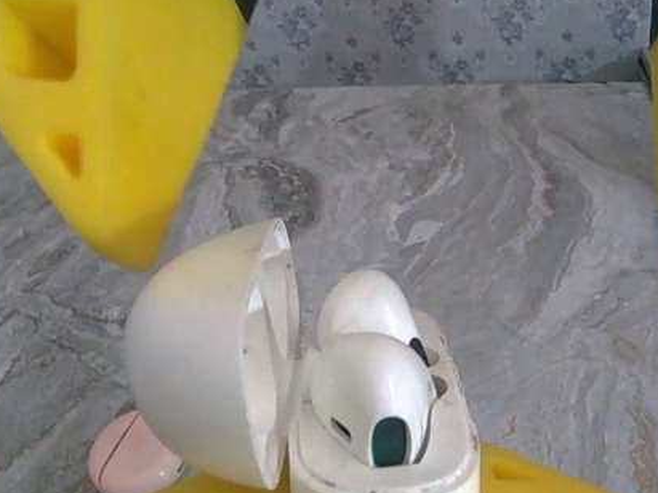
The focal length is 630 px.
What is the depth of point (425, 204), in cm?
48.3
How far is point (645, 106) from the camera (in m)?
0.568
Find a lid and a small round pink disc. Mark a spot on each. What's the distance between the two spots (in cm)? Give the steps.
Lid: pixel (212, 330), depth ≈ 6.0 cm
Small round pink disc: pixel (133, 466), depth ≈ 31.0 cm
Difference across the image ≈ 14.1 cm
Depth difference = 31.0 − 6.0 = 25.0 cm
Straight-line distance = √(difference across the image² + depth difference²) = √(14.1² + 25.0²) = 28.7 cm
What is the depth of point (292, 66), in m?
0.699
